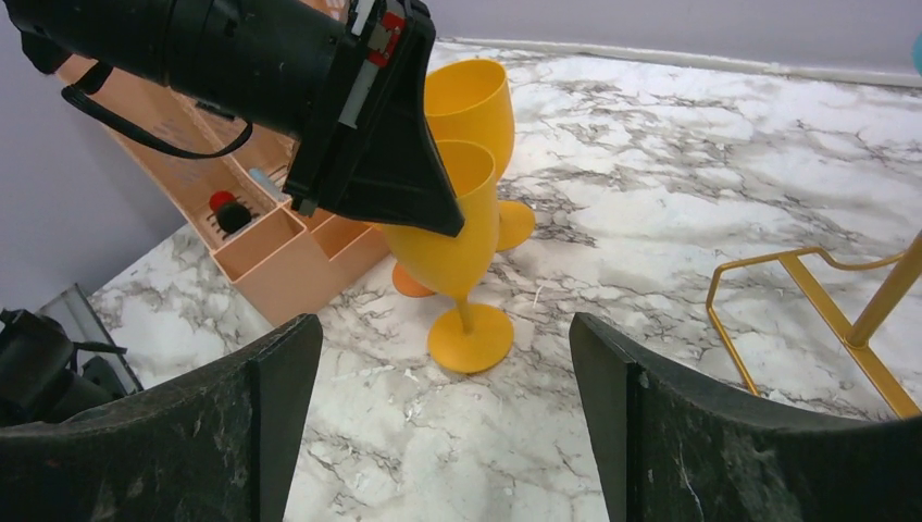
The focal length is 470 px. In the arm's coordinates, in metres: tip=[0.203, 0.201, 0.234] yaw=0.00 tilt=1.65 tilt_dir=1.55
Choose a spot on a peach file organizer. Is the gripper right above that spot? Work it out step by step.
Peach file organizer: pixel (272, 256)
Spot straight below the gripper: below the image
Gap right in the image ≈ -0.211 m
Gap up in the image ≈ 0.217 m
Image right, in the arm's axes = (cos(yaw), sin(yaw)) = (cos(0.00), sin(0.00)) = (1.000, 0.000)
Image up, in the arm's axes = (-sin(yaw), cos(yaw)) = (0.000, 1.000)
Move = gap right * image right + gap up * image up = -0.211 * (1.000, 0.000) + 0.217 * (0.000, 1.000) = (-0.211, 0.217) m
Goal = tip + move = (0.203, 0.201) + (-0.211, 0.217) = (-0.008, 0.418) m
Distance to move = sqrt((-0.211)^2 + 0.217^2) = 0.303 m
Lined up (within 0.02 m)? 0.303 >= 0.02, so no
